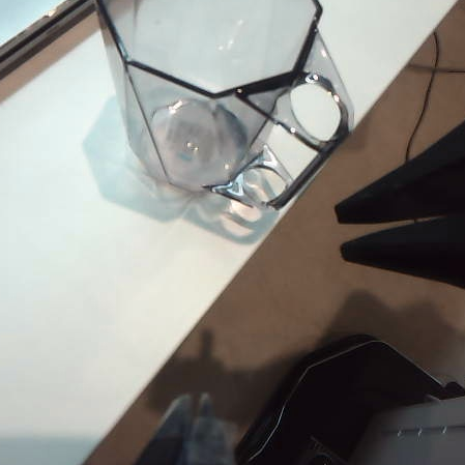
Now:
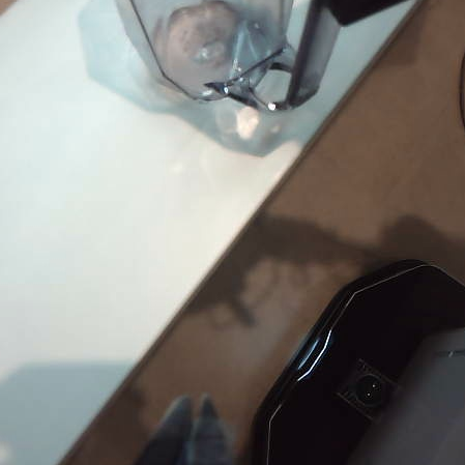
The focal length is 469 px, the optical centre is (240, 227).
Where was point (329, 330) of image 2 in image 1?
[283, 406]
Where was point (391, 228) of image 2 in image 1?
[344, 302]
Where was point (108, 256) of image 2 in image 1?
[72, 346]
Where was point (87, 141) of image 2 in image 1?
[61, 234]
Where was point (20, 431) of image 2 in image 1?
out of view
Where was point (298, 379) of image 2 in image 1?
[250, 458]
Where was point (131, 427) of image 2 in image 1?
out of view
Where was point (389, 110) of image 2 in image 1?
[341, 191]
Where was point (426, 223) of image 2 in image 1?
[375, 298]
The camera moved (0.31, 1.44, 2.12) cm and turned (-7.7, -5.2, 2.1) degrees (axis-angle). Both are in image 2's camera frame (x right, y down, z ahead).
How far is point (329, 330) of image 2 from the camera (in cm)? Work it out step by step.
Match in image 1: (283, 406)
Lens distortion: small
With the camera's turn undone = (283, 406) rotated by (7.7, 5.2, -2.1) degrees = (329, 336)
Disparity in y = 336 - 330 = 6 px, too small to triangulate
Estimated depth ≈ 82.2 cm
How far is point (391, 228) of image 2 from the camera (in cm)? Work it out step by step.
Match in image 1: (344, 302)
Lens distortion: small
With the camera's turn undone = (344, 302) rotated by (7.7, 5.2, -2.1) degrees = (390, 235)
Disparity in y = 235 - 228 = 7 px, too small to triangulate
Estimated depth ≈ 95.8 cm
